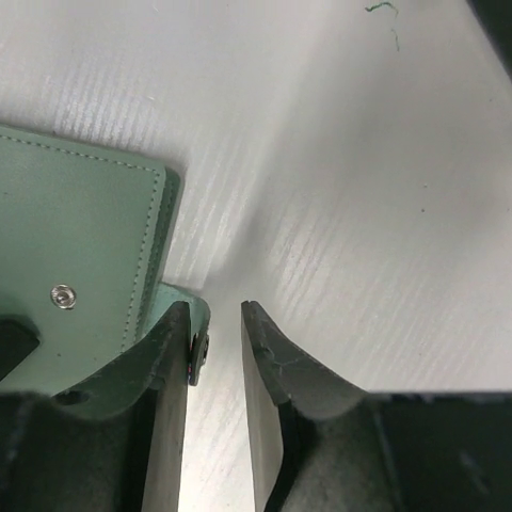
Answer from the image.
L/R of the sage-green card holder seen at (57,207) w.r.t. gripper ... Left.
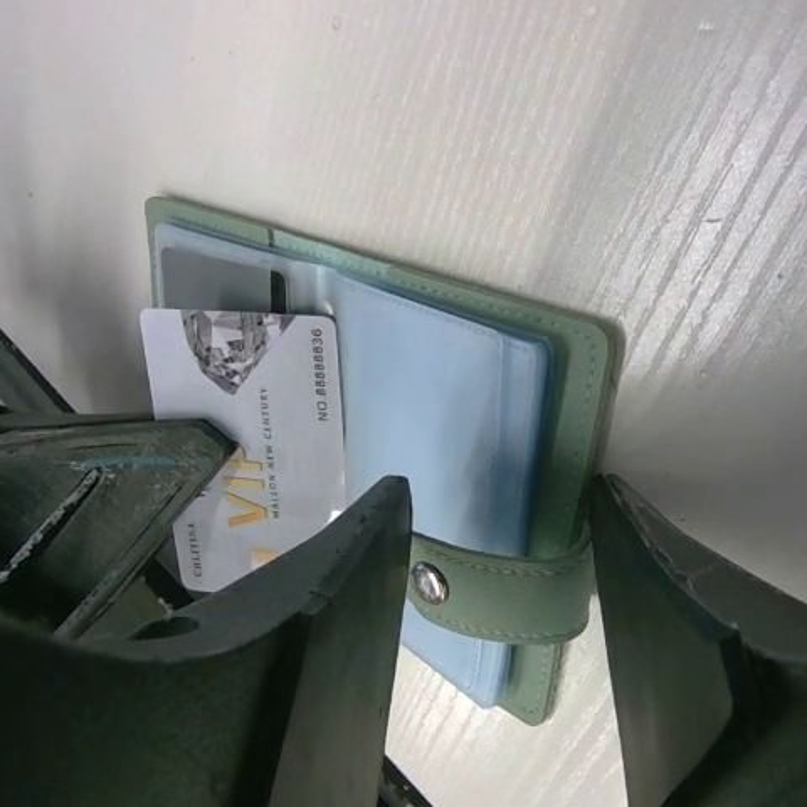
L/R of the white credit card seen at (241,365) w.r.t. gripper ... Left.
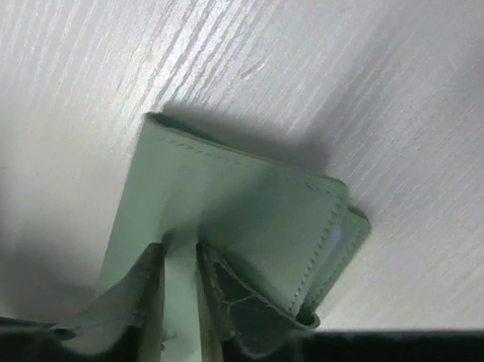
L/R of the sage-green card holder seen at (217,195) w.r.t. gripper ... Right.
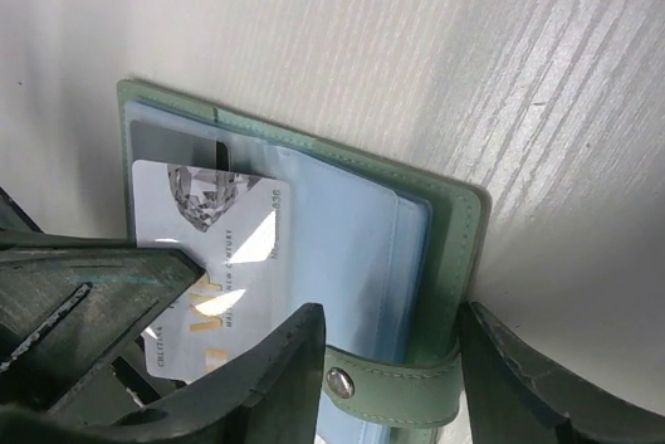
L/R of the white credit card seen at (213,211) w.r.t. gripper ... Left.
